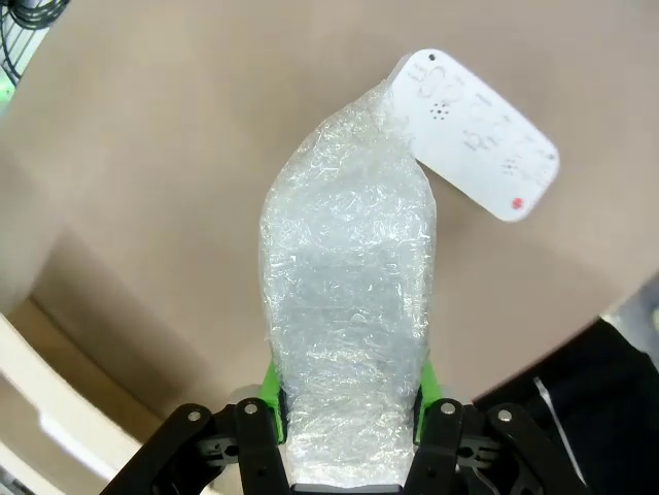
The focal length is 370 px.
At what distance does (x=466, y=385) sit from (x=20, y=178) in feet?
1.797

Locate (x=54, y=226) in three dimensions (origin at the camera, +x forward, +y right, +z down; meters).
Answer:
(0.318, -0.293, -0.033)

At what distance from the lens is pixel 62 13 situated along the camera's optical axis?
22.5cm

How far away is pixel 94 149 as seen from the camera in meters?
0.283

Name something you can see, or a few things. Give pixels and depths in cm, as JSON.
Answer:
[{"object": "bare clock", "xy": [476, 136], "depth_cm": 22.8}, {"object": "wrapped clock", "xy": [349, 309], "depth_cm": 11.6}]

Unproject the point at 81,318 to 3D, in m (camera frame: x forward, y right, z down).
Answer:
(0.368, -0.293, 0.071)

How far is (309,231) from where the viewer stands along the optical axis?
10.9cm

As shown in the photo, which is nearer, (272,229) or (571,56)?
(272,229)

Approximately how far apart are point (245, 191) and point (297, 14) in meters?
0.148

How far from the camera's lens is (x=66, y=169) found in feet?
0.957

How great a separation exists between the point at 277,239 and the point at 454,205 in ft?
0.736

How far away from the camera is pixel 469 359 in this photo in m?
0.369

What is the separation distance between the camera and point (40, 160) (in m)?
0.287

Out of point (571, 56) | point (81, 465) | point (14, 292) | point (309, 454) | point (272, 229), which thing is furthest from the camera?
point (81, 465)

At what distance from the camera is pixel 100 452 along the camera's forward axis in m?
0.309

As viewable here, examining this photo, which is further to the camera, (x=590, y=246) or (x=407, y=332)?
(x=590, y=246)

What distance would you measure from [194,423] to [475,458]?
0.087 m

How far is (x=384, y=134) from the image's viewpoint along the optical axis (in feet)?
0.383
